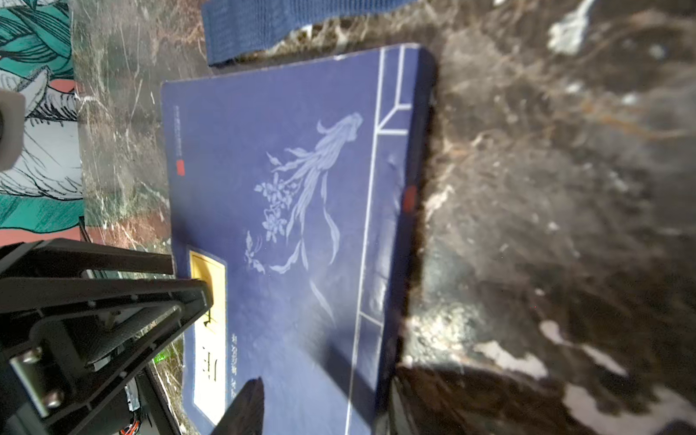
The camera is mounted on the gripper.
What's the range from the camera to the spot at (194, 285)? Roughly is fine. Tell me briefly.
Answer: Approximately 0.14 m.
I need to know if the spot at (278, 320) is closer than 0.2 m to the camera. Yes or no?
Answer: yes
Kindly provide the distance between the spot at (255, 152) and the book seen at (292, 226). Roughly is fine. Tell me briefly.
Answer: Roughly 0.03 m.
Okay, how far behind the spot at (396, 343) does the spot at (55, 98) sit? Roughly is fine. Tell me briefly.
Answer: Close to 0.29 m.
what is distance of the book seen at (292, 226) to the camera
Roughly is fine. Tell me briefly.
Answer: I'd say 0.10 m.
